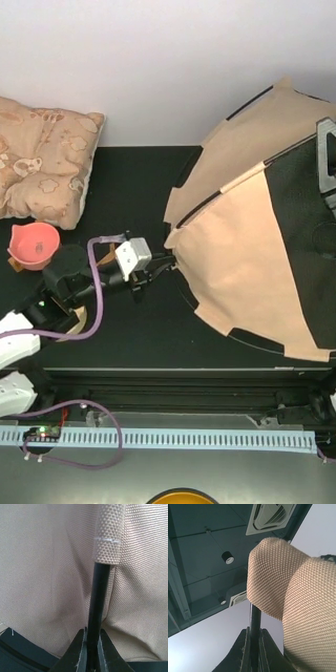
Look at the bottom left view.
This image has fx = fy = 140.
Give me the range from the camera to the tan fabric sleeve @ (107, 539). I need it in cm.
Roughly 6.5 cm.
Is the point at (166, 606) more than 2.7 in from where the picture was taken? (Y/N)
Y.
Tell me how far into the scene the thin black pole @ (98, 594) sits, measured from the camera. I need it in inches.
The depth is 2.8 in.
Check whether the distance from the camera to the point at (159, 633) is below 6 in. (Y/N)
Y.
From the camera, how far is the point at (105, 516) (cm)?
Approximately 6.4 cm.
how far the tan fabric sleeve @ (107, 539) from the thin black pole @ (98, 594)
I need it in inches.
I'd say 1.1 in.
